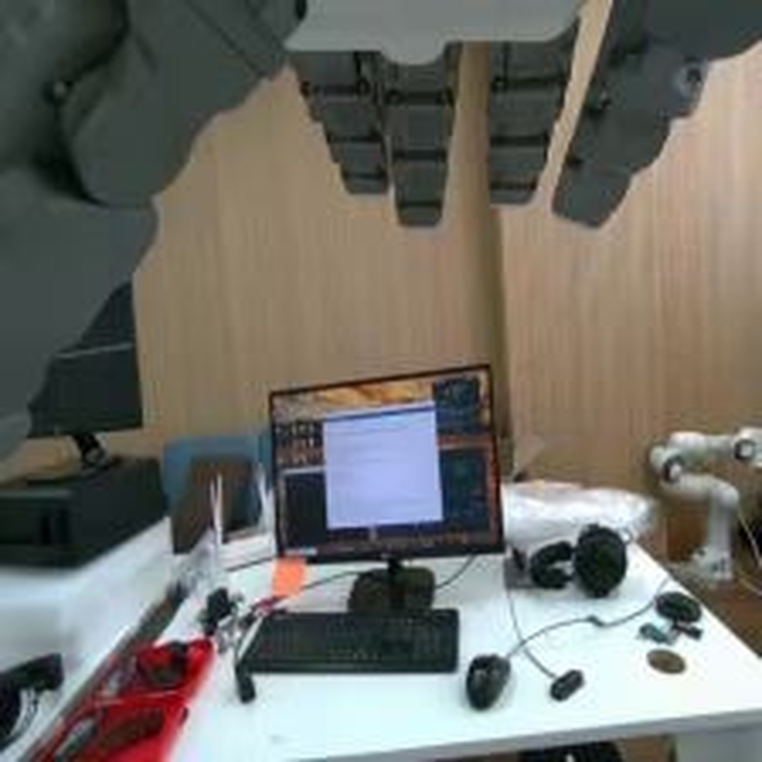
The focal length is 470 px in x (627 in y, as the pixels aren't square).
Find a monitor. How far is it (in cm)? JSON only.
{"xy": [386, 471], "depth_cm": 107.8}
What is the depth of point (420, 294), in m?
2.745
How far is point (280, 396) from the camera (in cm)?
113.3
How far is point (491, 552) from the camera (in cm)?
102.8
